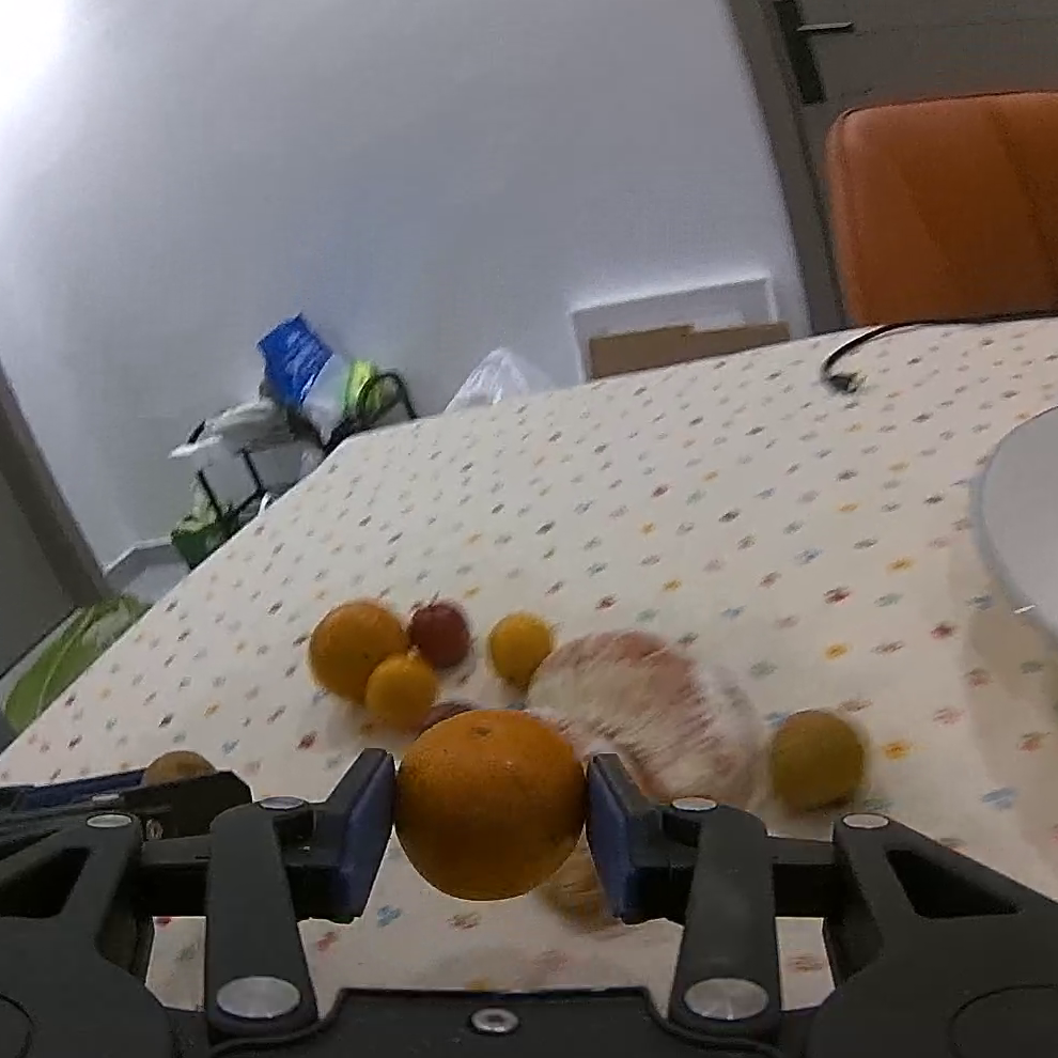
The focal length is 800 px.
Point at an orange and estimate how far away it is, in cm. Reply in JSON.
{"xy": [492, 786], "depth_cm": 12.2}
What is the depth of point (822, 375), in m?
0.439
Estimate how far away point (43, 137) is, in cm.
191.7
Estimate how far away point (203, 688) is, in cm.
35.1
